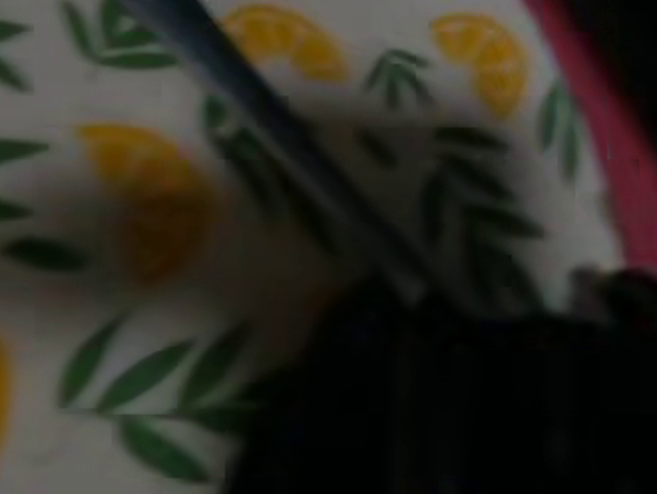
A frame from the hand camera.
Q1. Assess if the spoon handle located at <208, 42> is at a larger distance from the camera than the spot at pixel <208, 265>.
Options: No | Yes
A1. Yes

